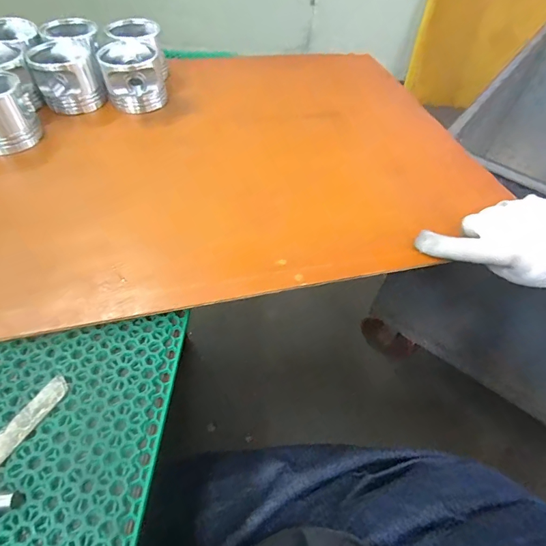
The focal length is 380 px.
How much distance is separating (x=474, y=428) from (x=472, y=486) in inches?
30.10

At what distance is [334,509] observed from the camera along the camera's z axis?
0.386 metres

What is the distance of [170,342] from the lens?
1.092ft

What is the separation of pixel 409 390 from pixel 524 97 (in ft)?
2.768

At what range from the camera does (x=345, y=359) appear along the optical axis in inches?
42.09

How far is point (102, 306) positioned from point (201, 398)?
656 millimetres

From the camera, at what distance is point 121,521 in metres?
0.254

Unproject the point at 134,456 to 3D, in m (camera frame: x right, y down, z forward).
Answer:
(-0.100, 0.133, 0.276)

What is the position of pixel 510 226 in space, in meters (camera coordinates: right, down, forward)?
(0.225, -0.044, 0.360)

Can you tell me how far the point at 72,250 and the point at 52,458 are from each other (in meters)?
0.190

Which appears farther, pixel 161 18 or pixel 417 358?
pixel 161 18

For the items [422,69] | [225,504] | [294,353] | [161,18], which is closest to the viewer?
[225,504]

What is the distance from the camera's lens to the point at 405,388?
105.5cm

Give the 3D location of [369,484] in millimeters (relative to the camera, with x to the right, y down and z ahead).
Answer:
(100, 220, 394)

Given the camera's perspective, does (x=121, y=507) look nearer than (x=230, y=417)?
Yes

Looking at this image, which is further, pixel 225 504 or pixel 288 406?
pixel 288 406

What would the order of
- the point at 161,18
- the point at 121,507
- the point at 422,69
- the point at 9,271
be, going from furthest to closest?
the point at 422,69 > the point at 161,18 > the point at 9,271 > the point at 121,507

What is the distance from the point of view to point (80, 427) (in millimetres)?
285

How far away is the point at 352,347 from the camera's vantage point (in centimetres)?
107.2

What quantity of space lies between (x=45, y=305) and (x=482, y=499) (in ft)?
1.327

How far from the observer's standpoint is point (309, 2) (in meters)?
1.591

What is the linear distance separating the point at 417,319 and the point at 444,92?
5.090 feet

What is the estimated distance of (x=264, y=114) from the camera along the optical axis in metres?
0.565
